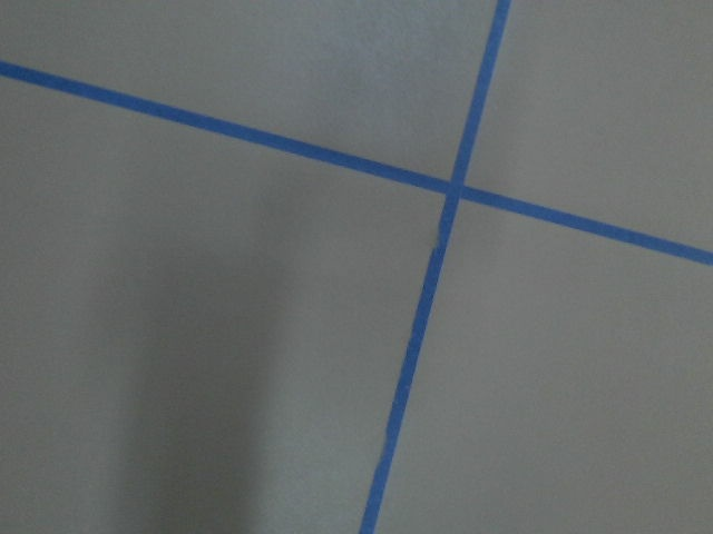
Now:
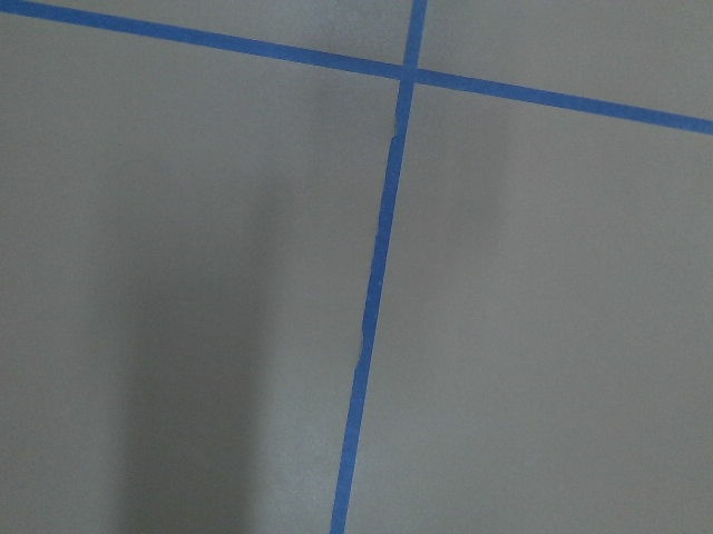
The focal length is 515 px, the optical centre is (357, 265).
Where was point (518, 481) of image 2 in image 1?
out of view
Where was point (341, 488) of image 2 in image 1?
out of view
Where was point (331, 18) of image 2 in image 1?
[384, 130]
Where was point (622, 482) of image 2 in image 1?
out of view
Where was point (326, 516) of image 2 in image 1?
out of view
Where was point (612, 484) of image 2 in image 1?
out of view
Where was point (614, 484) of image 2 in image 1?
out of view
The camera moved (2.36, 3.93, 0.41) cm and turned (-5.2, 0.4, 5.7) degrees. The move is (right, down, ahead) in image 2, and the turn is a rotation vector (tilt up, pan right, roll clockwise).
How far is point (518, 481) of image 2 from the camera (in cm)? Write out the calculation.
In image 1: out of view, so can't triangulate
Depth by eye: about 36.2 cm
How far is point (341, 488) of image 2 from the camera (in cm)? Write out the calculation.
In image 1: out of view, so can't triangulate
Depth by eye: about 35.5 cm
